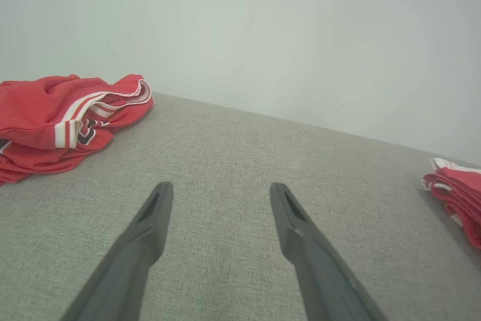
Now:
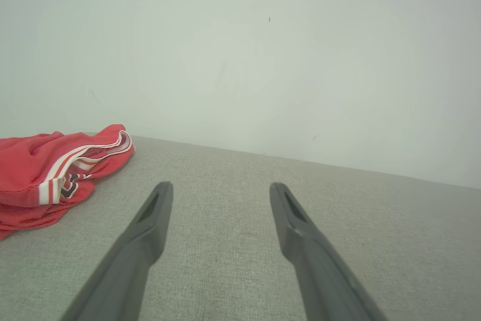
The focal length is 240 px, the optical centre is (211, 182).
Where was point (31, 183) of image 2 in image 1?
[47, 122]
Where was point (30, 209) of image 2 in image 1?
[45, 151]
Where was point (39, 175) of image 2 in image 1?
[55, 115]
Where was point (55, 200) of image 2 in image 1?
[72, 144]
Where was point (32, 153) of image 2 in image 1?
[48, 91]
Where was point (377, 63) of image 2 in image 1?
[423, 26]
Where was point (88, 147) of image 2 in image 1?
[106, 93]
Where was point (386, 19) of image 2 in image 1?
out of view
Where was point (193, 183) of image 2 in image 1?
[216, 140]
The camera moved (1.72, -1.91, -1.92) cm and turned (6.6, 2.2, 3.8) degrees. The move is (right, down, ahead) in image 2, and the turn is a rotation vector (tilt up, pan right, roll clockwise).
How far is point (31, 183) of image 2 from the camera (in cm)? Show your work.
Same point in image 1: (47, 122)
Lens distortion: small
With the camera's turn undone = (47, 122) rotated by (-6.6, -2.2, -3.8) degrees = (34, 161)
Parallax in y = 161 - 183 = -22 px
Pixels from centre = 161 - 182 = -21 px
Depth = (focal length * move down - pixels from centre * move ahead) / parallax = (240 * (-1.91) - (-21) * (-1.92)) / (-22) = (-458.4 - 40.32) / (-22) = -498.72 / (-22) = 22.7 cm
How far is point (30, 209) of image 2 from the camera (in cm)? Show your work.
Same point in image 1: (45, 151)
Lens distortion: too large to triangulate
Depth by eye ~ 22.8 cm
